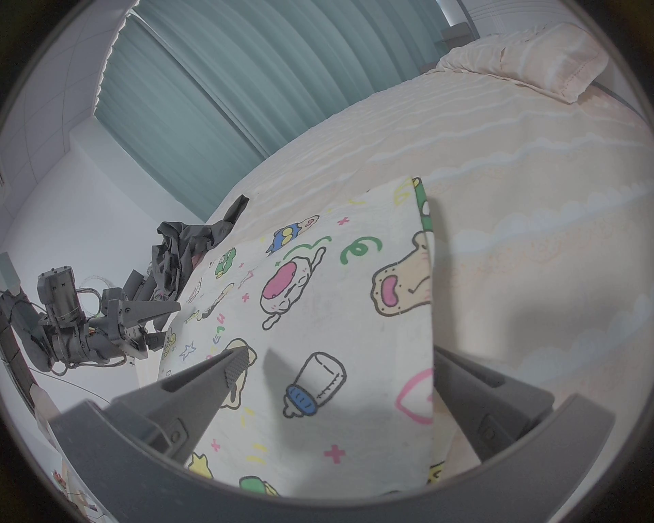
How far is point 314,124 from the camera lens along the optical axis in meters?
1.167

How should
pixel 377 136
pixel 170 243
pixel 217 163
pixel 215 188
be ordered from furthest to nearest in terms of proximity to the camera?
pixel 215 188 → pixel 217 163 → pixel 170 243 → pixel 377 136

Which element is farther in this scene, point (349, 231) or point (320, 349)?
point (349, 231)

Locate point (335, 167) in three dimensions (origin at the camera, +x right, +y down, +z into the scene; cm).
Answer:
(1.5, -15.2, 26.3)

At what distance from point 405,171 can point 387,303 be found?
146 millimetres

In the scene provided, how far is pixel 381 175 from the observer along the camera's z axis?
176 millimetres

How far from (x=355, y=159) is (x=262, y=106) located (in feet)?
4.804

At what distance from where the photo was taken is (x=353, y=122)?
432 mm

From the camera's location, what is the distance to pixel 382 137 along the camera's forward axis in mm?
239

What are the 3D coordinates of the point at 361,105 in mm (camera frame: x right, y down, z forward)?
(154, -680, 604)

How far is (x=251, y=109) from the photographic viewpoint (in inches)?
42.61

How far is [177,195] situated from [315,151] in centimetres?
261.5

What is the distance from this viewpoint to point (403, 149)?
0.606 ft

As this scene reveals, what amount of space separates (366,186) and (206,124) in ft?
6.289

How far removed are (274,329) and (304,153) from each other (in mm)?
535

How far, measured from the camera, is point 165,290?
436 mm

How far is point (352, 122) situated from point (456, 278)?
0.545m

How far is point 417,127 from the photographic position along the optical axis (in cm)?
20.2

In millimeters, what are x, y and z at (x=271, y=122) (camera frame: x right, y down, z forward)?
(-445, -1137, 1176)

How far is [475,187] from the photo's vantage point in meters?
0.102

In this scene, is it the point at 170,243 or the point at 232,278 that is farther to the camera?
the point at 170,243

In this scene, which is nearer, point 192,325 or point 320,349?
point 320,349

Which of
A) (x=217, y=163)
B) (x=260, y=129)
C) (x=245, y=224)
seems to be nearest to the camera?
(x=245, y=224)
